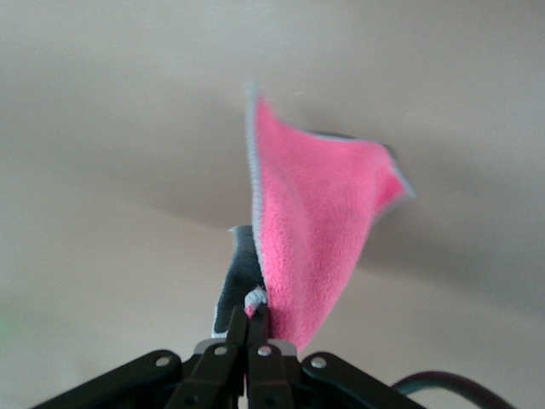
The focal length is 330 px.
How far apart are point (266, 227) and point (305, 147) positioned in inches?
3.50

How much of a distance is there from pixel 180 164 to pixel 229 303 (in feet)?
0.848

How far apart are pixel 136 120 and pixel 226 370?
0.361 meters

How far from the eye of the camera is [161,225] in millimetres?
439

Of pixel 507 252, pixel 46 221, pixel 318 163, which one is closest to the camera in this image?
pixel 318 163

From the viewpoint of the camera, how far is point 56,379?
610 mm

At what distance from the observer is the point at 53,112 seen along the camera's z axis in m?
0.415

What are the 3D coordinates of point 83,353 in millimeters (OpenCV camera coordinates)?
(-333, 256, 568)

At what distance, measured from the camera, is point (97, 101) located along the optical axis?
0.397 meters

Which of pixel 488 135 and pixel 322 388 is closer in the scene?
pixel 322 388

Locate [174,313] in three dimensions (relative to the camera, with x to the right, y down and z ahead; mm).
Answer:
(-150, 160, 490)

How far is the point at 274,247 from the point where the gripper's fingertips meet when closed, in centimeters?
4.0

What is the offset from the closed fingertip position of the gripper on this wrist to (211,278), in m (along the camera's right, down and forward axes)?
(-0.076, 0.040, 0.289)

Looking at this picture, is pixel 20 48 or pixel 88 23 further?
pixel 20 48

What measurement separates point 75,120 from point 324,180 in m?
0.359

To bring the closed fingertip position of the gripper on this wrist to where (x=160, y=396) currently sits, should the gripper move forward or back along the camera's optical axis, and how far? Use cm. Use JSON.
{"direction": "back", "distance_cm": 5.9}

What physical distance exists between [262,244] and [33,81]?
0.414 metres

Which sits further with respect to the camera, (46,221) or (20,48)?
(46,221)

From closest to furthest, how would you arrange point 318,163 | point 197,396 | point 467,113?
point 197,396, point 318,163, point 467,113

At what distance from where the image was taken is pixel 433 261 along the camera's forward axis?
0.376m

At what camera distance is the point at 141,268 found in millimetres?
472

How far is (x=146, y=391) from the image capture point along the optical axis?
100 millimetres

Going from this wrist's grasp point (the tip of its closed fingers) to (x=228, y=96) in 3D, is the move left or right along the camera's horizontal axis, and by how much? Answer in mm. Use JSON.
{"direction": "left", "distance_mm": 40}

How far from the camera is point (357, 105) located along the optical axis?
33.8 cm

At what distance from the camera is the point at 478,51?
30.0 cm

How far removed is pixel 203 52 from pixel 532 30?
30.9 centimetres

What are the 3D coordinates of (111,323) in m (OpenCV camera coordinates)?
(-0.261, 0.189, 0.525)
